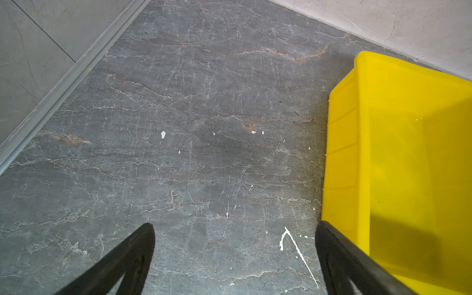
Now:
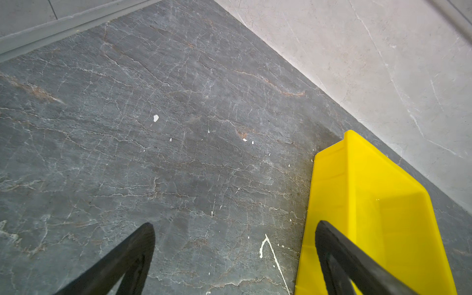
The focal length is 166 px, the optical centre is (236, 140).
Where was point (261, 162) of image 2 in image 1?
[274, 152]
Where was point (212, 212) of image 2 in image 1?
[227, 213]
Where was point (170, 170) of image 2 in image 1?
[183, 181]
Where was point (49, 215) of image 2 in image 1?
[102, 235]
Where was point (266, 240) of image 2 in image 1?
[286, 232]
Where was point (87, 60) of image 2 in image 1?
[99, 97]
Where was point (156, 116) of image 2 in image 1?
[163, 132]
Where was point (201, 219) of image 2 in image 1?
[217, 221]
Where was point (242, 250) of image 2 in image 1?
[261, 244]
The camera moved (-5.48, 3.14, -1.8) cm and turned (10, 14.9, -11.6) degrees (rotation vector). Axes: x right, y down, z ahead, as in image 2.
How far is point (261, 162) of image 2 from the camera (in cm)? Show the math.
Match in image 1: (274, 152)
Lens distortion: small
With the camera's turn undone = (274, 152) rotated by (-10, -14.9, 11.6) degrees = (225, 184)
Shift in x = 225 - 261 = -36 px
Pixels from centre = 225 - 236 = -11 px
Depth = (focal length × move right - pixels from centre × move ahead) / shift = (166 × (-5.48) - (-11) × (-1.8)) / (-36) = (-909.68 - 19.8) / (-36) = -929.48 / (-36) = 25.8 cm
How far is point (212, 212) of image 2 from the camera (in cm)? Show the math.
Match in image 1: (227, 213)
Lens distortion: small, but non-square pixels can throw off triangulation
Depth by eye ≈ 19.9 cm
